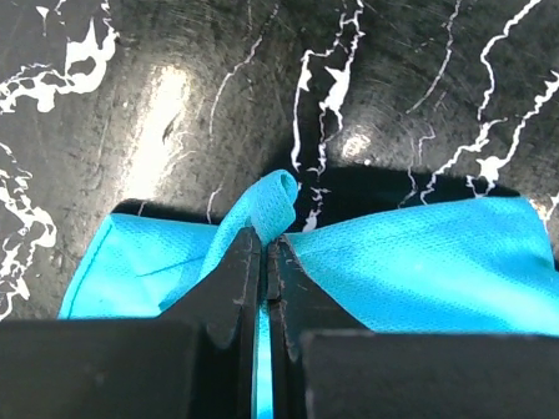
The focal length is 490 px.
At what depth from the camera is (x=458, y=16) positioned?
0.538ft

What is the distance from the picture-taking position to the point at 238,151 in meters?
0.18

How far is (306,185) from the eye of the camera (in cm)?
18.7

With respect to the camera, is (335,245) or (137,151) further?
(137,151)

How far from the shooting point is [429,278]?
0.532 feet

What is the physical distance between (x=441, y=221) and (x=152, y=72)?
11.4cm

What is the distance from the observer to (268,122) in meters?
0.18

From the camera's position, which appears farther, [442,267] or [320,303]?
[442,267]

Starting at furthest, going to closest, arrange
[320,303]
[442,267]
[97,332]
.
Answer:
[442,267], [320,303], [97,332]

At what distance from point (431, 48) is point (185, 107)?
0.09 m

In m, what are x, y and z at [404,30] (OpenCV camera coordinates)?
(0.044, -0.062, 0.166)

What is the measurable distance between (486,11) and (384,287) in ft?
0.33

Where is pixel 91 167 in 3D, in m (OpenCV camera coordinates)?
(-0.073, -0.016, 0.188)

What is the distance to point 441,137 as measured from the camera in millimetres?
179

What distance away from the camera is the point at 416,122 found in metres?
0.18

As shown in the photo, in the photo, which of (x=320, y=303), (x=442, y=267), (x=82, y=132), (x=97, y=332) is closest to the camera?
(x=97, y=332)

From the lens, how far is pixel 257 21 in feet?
0.55

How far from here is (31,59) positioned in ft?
0.57

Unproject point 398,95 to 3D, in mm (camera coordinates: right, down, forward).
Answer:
(43, -41, 174)

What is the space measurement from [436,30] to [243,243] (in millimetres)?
102

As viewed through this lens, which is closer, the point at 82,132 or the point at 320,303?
the point at 320,303

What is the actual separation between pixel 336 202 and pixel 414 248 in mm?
40

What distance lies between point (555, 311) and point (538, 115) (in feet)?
0.23
